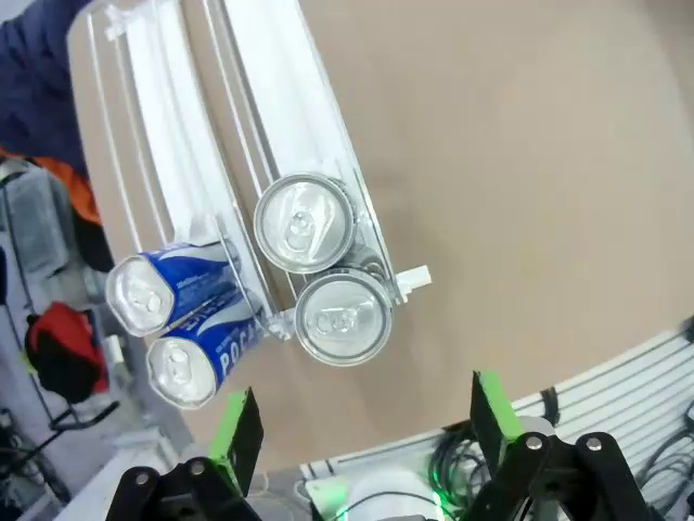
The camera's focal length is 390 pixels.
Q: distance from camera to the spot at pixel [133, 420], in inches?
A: ~56.6 inches
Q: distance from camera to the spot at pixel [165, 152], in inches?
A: ~13.3 inches
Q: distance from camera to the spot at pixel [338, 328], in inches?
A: ~8.3 inches
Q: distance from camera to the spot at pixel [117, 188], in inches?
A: ~13.8 inches
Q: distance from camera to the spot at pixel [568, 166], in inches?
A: ~12.9 inches
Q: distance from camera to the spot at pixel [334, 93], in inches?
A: ~12.8 inches
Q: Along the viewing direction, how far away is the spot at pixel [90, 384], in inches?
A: ~46.2 inches
